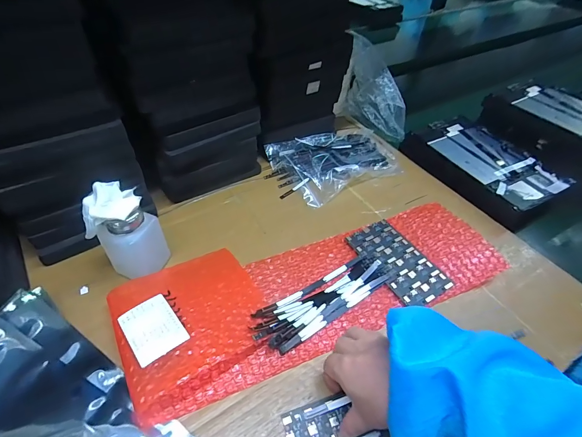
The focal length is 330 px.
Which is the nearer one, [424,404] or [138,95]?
[424,404]

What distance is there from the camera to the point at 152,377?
0.306 m

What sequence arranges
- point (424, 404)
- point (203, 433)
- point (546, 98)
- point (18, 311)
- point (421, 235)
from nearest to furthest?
point (424, 404) < point (203, 433) < point (18, 311) < point (421, 235) < point (546, 98)

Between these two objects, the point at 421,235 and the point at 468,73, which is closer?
the point at 421,235

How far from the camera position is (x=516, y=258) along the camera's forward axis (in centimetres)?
48.4

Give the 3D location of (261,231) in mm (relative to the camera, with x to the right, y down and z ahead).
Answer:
(-44, 18, 487)

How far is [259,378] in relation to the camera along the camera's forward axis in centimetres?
35.0

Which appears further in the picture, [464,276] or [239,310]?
[464,276]

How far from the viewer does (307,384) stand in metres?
0.349

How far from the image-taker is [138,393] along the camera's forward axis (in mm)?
300

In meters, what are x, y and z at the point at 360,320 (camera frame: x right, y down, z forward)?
(0.083, 0.122, 0.397)

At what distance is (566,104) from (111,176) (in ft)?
2.686

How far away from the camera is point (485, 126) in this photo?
0.667 m

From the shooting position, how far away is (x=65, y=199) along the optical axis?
1.299 feet

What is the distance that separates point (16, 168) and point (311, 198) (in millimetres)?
379

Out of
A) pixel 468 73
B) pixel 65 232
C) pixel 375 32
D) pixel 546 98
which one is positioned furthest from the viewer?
pixel 468 73

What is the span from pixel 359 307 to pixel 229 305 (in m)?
0.159

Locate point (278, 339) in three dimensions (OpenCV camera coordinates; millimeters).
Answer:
(-15, 133, 364)

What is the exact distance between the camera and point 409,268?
0.449 meters

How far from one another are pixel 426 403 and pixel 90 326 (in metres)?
0.348

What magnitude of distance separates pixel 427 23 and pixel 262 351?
5.495ft

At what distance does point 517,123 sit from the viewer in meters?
0.645

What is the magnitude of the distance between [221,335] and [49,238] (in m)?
0.266
